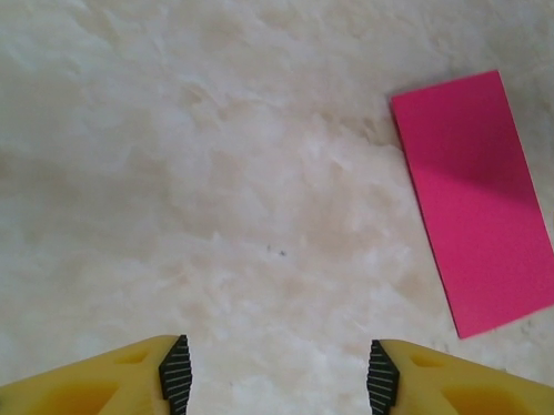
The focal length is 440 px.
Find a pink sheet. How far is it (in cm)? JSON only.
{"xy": [497, 266], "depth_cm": 34.2}
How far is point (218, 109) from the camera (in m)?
0.270
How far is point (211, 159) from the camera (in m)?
0.263
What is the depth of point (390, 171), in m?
0.325
